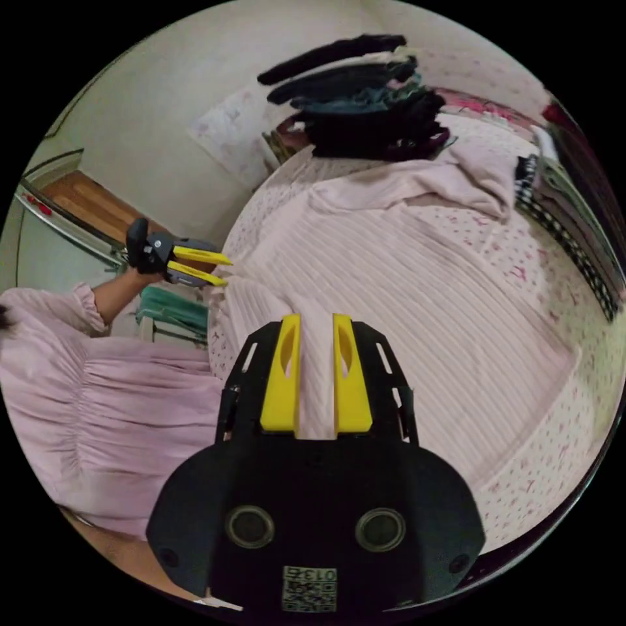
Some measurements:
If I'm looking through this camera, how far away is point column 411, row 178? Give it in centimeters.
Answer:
I'd estimate 27.5 cm.
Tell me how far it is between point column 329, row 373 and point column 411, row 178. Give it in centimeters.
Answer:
Straight line: 40.3 cm.
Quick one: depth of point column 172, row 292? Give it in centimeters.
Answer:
Roughly 79.5 cm.
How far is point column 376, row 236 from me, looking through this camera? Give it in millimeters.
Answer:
305 mm or so.
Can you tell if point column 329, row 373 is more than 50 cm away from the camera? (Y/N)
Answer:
N
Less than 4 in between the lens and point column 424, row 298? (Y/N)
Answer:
N
